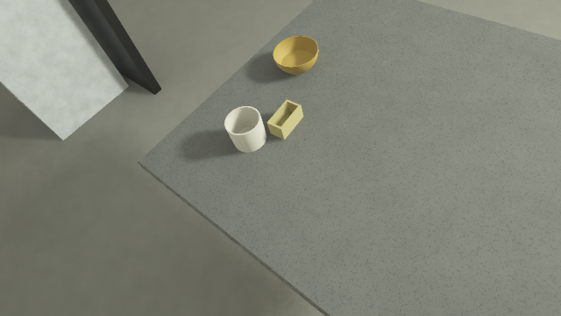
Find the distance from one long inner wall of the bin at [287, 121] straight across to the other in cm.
2.8 centimeters.
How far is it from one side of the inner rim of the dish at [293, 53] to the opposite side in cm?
10.1 centimeters.
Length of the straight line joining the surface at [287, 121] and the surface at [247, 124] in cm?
9.8 centimeters.
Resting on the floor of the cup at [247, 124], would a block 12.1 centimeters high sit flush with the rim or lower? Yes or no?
No.
